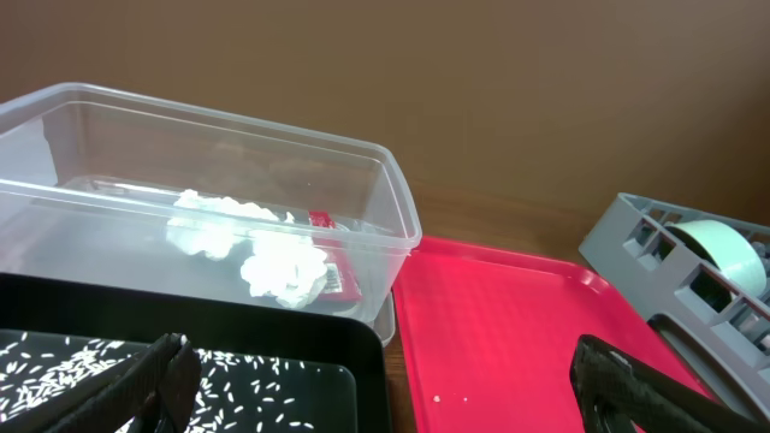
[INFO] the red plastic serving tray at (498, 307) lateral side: Right
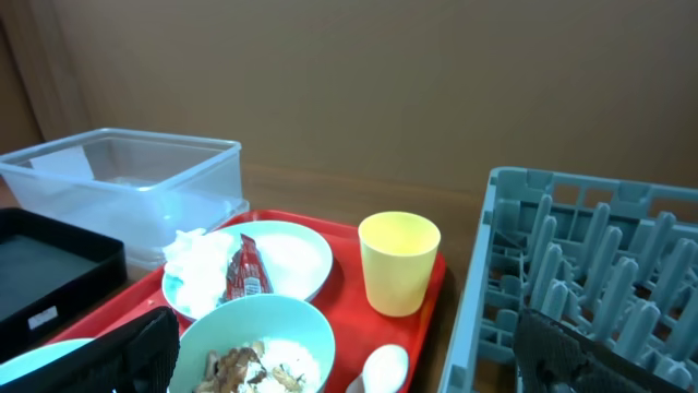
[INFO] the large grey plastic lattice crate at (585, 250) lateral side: Right
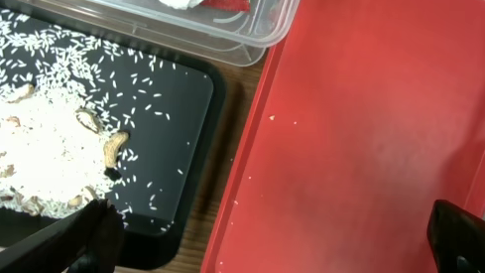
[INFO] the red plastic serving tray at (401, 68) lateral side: Right
